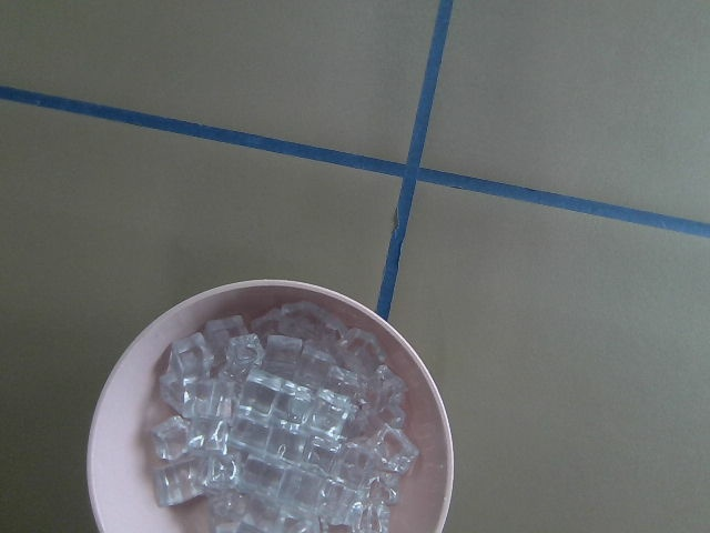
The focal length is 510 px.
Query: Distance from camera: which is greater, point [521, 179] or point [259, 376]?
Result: point [521, 179]
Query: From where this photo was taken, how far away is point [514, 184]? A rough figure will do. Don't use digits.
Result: thirty-eight centimetres
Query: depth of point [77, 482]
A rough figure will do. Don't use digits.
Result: thirty-eight centimetres
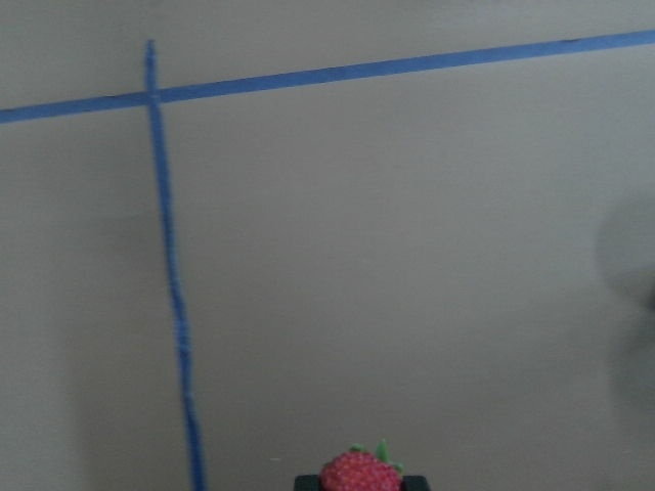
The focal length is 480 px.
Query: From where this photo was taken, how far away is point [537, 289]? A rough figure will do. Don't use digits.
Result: thirty-five centimetres
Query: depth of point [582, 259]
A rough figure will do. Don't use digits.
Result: thirty-five centimetres
